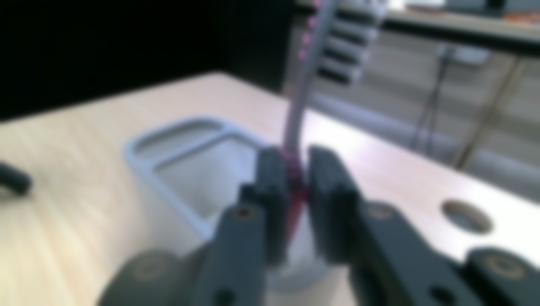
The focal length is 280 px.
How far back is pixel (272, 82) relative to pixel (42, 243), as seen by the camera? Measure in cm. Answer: 121
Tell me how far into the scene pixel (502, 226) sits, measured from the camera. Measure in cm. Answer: 29
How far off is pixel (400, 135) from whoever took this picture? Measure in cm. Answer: 153
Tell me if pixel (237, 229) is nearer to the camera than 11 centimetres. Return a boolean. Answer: True
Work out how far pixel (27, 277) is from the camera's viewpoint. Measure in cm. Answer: 22
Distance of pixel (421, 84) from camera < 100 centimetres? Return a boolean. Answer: False
